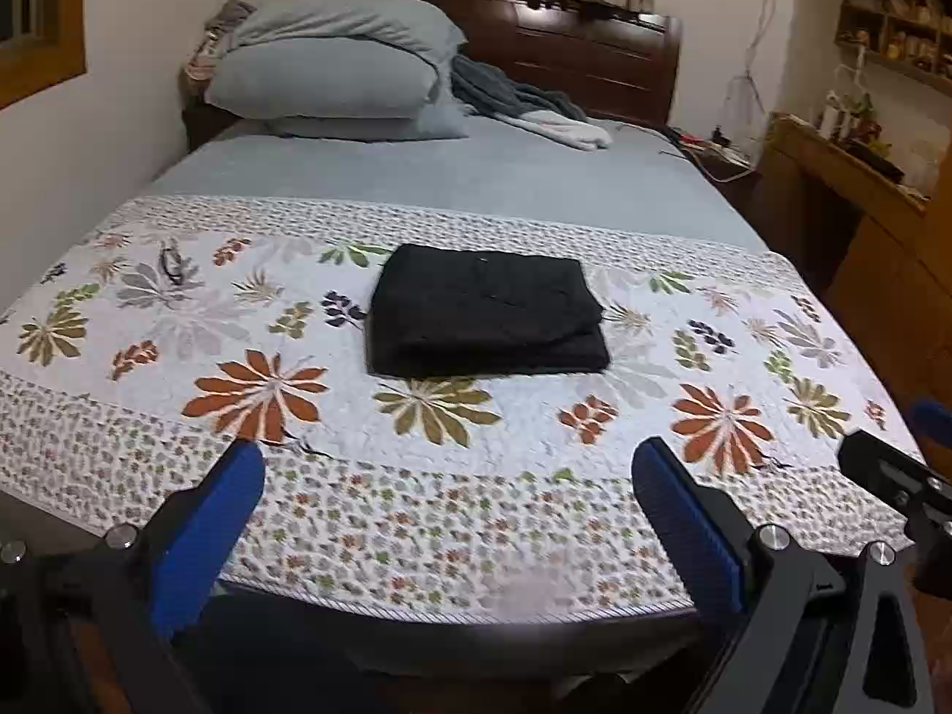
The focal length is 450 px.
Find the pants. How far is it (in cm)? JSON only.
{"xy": [488, 311], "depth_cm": 60.5}
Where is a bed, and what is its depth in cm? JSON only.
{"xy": [519, 627], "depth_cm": 35.1}
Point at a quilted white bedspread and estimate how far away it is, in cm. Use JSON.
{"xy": [446, 499], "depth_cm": 44.2}
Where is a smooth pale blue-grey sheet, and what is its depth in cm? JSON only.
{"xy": [446, 168], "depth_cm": 118.0}
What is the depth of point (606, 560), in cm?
39.4
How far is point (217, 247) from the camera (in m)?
0.773
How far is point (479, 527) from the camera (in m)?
0.419
